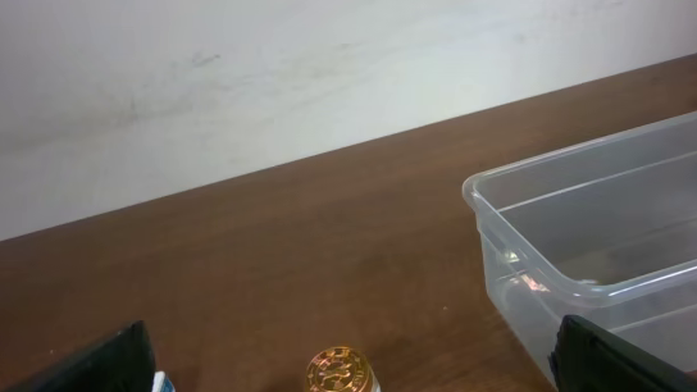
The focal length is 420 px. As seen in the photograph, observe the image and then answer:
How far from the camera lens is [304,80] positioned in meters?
0.578

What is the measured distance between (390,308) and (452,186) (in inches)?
7.65

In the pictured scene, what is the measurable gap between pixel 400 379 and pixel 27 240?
0.561 meters

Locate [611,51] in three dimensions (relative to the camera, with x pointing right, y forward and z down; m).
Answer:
(0.427, 0.655, -0.233)

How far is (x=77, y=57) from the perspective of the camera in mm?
512

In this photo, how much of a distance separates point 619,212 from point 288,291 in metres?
0.287

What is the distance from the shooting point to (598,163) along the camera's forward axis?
11.96 inches

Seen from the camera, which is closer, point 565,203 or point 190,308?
point 565,203

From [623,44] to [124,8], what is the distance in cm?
72.8

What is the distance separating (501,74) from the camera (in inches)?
24.98

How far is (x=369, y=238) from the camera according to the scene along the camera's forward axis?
1.386ft

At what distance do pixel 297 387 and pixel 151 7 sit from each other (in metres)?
0.467

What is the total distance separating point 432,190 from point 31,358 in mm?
418

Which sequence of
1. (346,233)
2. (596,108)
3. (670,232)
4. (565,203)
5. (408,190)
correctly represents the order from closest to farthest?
(565,203), (670,232), (346,233), (408,190), (596,108)

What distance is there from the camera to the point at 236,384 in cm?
30.1

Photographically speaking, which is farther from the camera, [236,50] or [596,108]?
[596,108]

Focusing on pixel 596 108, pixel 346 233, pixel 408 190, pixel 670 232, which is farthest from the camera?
pixel 596 108

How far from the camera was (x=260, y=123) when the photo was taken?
59.3 centimetres

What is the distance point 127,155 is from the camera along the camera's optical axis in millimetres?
575

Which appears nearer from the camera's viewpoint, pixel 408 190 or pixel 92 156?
pixel 408 190

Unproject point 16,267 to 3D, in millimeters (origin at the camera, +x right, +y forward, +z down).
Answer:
(-408, 517, 88)

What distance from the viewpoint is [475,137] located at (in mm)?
575

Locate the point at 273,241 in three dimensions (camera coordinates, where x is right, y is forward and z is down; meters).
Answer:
(-0.081, 0.453, 0.049)
